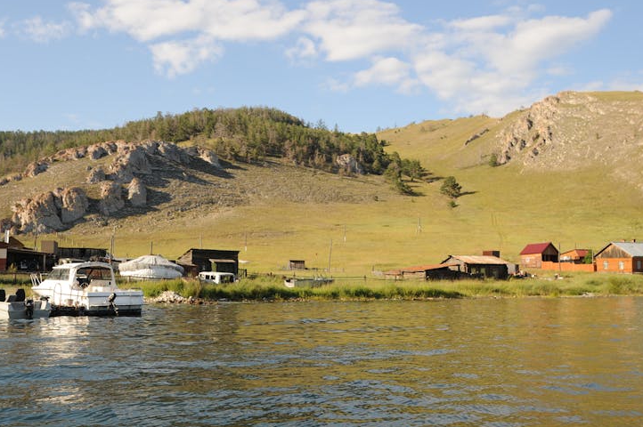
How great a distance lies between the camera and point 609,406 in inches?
702

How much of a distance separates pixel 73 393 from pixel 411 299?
156ft

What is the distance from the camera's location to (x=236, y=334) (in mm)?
32016

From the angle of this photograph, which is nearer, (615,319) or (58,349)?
(58,349)

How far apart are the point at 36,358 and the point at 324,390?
1187 cm

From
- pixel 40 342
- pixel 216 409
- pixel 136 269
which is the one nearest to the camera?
pixel 216 409

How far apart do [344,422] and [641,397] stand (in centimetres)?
989

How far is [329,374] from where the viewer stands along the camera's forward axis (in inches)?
857

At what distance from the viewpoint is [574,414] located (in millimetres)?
16874

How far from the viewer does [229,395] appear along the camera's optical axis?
17.7 m

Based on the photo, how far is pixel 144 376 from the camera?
20.1m

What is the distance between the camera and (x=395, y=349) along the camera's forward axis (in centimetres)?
2811

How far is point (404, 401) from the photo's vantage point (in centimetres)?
1769

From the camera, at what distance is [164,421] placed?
14588 millimetres

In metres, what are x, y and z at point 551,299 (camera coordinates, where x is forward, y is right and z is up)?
(67.75, 24.11, -9.16)

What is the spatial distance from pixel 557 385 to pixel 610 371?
4301 millimetres

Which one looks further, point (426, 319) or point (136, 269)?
point (136, 269)

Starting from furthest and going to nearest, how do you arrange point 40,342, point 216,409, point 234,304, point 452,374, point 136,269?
point 136,269
point 234,304
point 40,342
point 452,374
point 216,409

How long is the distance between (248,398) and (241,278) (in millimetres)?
53860

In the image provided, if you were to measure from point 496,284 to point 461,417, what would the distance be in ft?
199

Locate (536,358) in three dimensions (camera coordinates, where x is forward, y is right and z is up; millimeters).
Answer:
(26724, 8928, -6088)

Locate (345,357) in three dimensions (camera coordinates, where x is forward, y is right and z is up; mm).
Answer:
(25665, 978, -5967)

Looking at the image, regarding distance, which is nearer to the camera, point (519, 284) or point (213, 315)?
point (213, 315)
